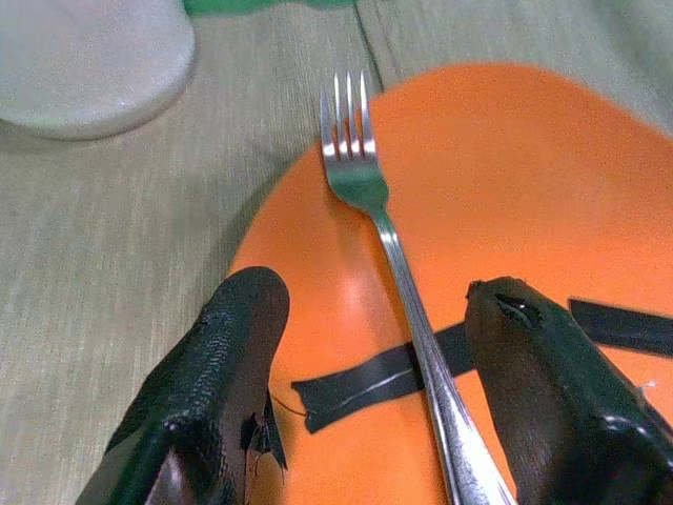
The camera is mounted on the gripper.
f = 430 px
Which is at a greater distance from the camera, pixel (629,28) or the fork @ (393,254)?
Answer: pixel (629,28)
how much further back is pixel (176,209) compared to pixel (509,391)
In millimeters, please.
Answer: 102
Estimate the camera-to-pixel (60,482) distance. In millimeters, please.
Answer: 134
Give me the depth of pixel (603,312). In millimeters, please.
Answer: 160
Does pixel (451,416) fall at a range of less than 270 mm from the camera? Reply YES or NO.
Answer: YES
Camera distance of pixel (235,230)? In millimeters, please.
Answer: 177
